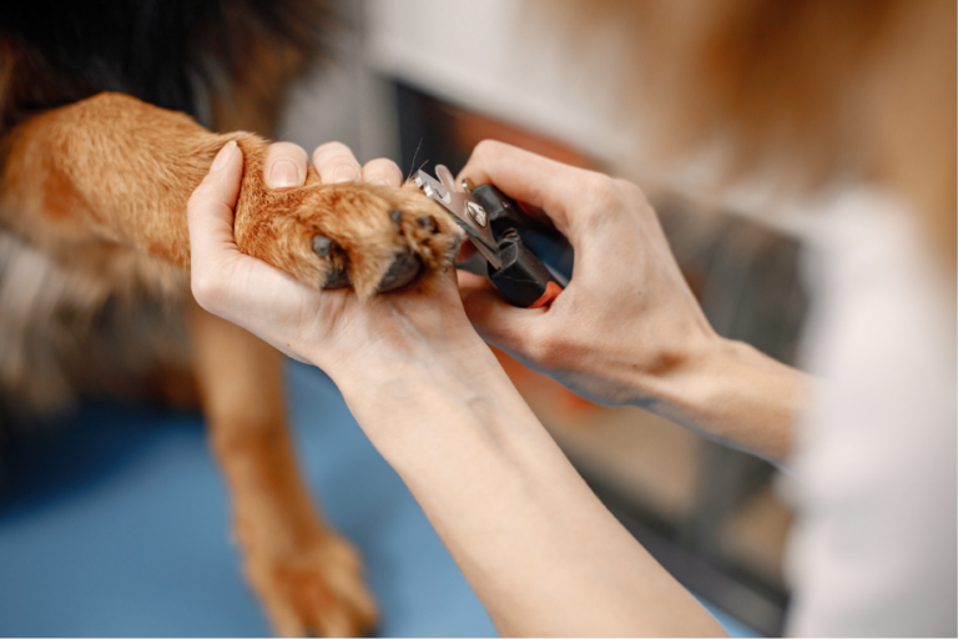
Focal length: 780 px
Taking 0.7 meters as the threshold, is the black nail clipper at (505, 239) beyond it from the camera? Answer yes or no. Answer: no
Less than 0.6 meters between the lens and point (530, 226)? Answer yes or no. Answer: yes
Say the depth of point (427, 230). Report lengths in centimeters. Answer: 20.9 centimeters
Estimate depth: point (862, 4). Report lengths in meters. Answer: 0.321 meters
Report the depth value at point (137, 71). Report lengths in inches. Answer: 13.7 inches
